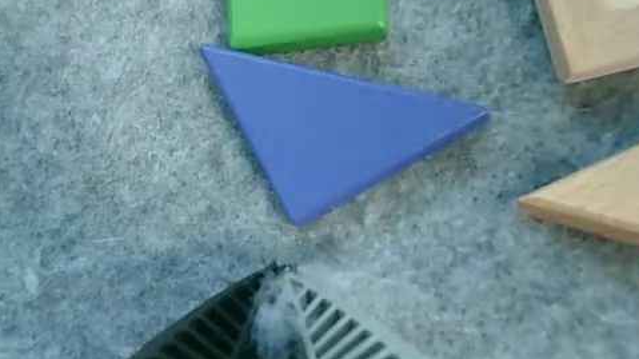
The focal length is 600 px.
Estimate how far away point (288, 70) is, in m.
0.129
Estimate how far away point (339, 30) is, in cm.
12.8
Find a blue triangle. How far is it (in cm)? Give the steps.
Pixel: (336, 132)
Endpoints: (315, 219), (346, 76)
Size in the image = sqrt((346 - 315)^2 + (219 - 76)^2) = 146 px
Real size ≈ 3.1 cm
Depth = focal length * real size / size in the image = 600 * 3.1 / 146 = 12.7 cm
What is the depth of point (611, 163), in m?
0.116
